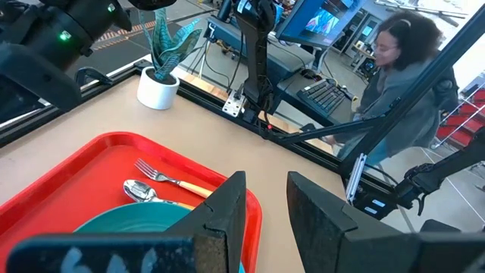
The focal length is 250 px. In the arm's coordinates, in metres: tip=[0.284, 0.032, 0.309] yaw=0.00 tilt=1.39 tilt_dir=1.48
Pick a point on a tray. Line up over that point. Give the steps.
Tray: at (76, 192)
Spot straight below the gripper: below the image
Error right in the image ≈ -0.178 m
Error up in the image ≈ 0.226 m
Image right, in the arm's axes = (cos(yaw), sin(yaw)) = (cos(0.00), sin(0.00)) = (1.000, 0.000)
Image up, in the arm's axes = (-sin(yaw), cos(yaw)) = (0.000, 1.000)
Move = error right * image right + error up * image up = -0.178 * (1.000, 0.000) + 0.226 * (0.000, 1.000) = (-0.178, 0.226) m
Target = tip + move = (0.284, 0.032) + (-0.178, 0.226) = (0.106, 0.258) m
Distance to move = sqrt((-0.178)^2 + 0.226^2) = 0.288 m
Lined up to begin with (within 0.02 m)? 0.288 >= 0.02, so no
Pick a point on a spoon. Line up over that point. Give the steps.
Spoon: at (139, 190)
Spot straight below the gripper: below the image
Error right in the image ≈ -0.085 m
Error up in the image ≈ 0.258 m
Image right, in the arm's axes = (cos(yaw), sin(yaw)) = (cos(0.00), sin(0.00)) = (1.000, 0.000)
Image up, in the arm's axes = (-sin(yaw), cos(yaw)) = (0.000, 1.000)
Move = error right * image right + error up * image up = -0.085 * (1.000, 0.000) + 0.258 * (0.000, 1.000) = (-0.085, 0.258) m
Target = tip + move = (0.284, 0.032) + (-0.085, 0.258) = (0.199, 0.290) m
Distance to move = sqrt((-0.085)^2 + 0.258^2) = 0.272 m
Lined up to begin with (within 0.02 m)? 0.272 >= 0.02, so no
